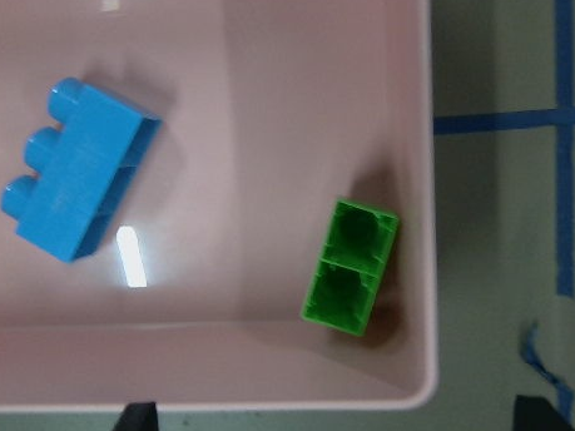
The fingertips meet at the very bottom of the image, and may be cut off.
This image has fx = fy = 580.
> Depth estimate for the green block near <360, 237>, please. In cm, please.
31.6 cm.
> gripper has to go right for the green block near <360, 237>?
Yep.
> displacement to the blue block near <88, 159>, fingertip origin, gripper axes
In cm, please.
Left 12.3 cm, up 6.3 cm, forward 16.8 cm.
